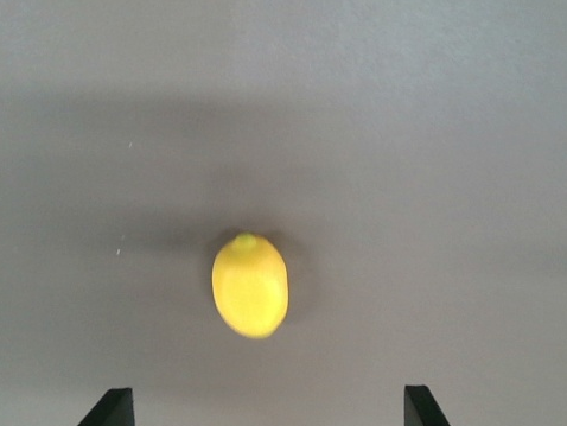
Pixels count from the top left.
(1) I'm about to grab the yellow-orange lemon located at column 250, row 286. How wide is it?
Solution: 6.2 cm
(2) Give the depth of the yellow-orange lemon located at column 250, row 286 relative to the camera.
Solution: 36.0 cm
